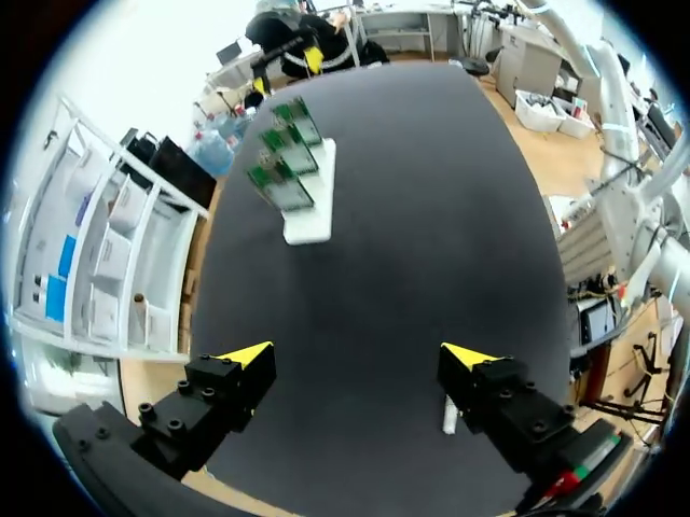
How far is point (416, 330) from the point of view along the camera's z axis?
280 millimetres

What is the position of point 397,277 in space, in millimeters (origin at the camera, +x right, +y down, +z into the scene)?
(57, 19, 310)

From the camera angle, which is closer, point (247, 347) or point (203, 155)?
point (247, 347)

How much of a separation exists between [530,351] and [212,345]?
518 millimetres

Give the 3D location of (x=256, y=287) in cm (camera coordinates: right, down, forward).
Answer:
(-16.9, 4.0, 35.8)

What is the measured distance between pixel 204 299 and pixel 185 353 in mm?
1282

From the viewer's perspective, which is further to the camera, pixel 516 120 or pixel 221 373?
pixel 516 120

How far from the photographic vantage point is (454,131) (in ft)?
1.236

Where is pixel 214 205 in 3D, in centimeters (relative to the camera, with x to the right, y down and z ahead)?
(-118.5, -48.7, 158.6)

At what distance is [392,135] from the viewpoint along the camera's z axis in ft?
1.325

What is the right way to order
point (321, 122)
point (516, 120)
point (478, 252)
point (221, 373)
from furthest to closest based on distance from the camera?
1. point (516, 120)
2. point (321, 122)
3. point (478, 252)
4. point (221, 373)

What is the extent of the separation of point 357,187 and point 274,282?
0.212m

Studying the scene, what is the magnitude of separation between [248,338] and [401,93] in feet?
2.119

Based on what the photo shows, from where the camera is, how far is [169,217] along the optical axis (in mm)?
1449

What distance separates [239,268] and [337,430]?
317 mm

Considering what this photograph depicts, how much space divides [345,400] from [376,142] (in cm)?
45.1

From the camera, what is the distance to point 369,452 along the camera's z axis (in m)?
0.231

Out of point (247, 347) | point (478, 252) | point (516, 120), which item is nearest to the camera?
point (478, 252)

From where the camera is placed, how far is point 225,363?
0.068 metres

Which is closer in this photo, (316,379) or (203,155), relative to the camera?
(316,379)

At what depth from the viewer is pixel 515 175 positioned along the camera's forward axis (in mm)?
319

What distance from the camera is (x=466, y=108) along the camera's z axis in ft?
1.297

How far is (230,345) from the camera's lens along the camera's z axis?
33.2cm
